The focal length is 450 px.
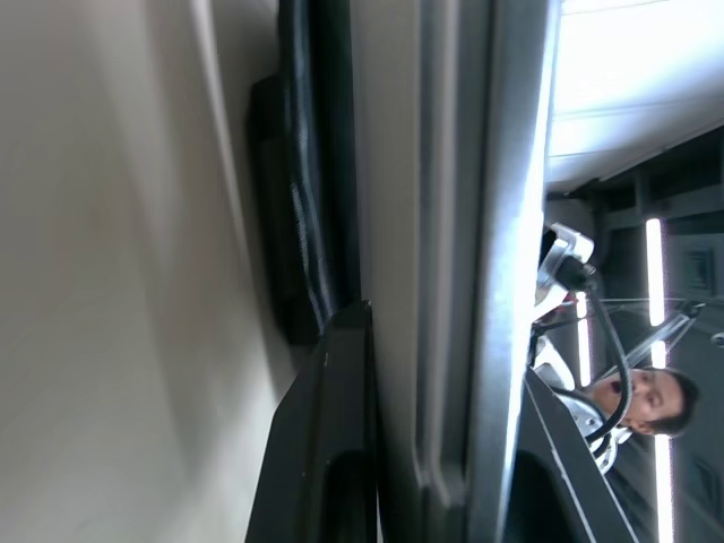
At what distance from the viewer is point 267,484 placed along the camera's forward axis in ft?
0.194

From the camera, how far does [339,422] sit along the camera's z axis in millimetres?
62

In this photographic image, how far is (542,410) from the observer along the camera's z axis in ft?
0.226

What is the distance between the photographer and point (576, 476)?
0.061m

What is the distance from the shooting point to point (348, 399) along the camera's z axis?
64 mm

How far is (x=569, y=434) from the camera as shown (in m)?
0.066

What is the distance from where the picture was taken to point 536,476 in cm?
6.1

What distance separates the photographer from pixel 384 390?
65 millimetres

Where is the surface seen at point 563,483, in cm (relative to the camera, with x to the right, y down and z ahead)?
(2.7, 2.8, 5.8)

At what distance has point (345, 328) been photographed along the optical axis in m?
0.077
